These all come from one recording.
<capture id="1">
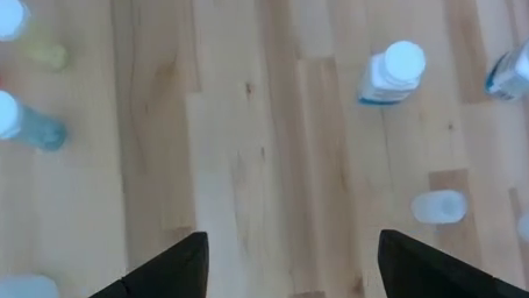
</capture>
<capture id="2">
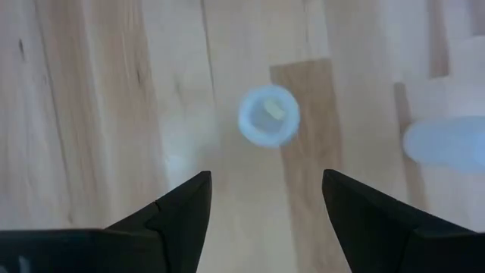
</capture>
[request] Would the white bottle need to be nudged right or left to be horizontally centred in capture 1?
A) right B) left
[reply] B
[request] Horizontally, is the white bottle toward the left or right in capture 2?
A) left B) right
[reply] B
